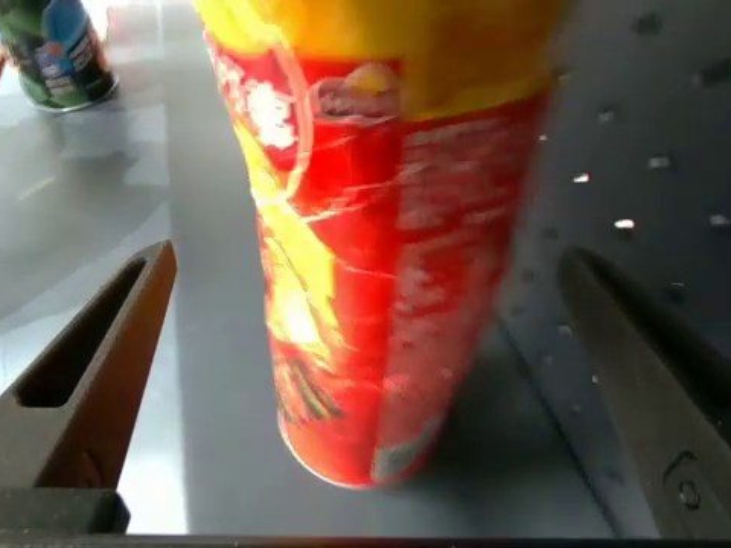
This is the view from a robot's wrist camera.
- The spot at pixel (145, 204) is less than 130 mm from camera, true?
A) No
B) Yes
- A) No
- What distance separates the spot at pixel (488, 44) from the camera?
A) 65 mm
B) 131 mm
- A) 65 mm
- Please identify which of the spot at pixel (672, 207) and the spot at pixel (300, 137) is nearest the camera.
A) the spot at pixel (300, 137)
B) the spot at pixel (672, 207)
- A) the spot at pixel (300, 137)
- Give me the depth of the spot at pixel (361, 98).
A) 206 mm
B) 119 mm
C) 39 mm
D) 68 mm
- D) 68 mm
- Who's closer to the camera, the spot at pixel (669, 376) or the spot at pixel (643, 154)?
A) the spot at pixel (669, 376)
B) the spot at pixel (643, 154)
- A) the spot at pixel (669, 376)
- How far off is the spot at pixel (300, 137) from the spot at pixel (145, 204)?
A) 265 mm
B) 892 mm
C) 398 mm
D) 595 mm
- A) 265 mm
